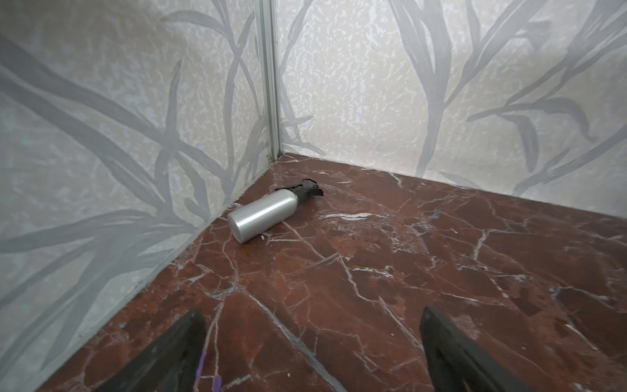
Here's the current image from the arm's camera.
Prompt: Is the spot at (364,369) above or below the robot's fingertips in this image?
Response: below

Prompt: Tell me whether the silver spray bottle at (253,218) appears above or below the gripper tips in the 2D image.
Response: above

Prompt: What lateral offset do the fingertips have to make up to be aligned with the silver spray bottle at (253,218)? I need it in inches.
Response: left by 3.4

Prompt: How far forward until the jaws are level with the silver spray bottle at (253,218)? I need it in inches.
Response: 8.8

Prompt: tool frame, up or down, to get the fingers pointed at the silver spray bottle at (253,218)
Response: down

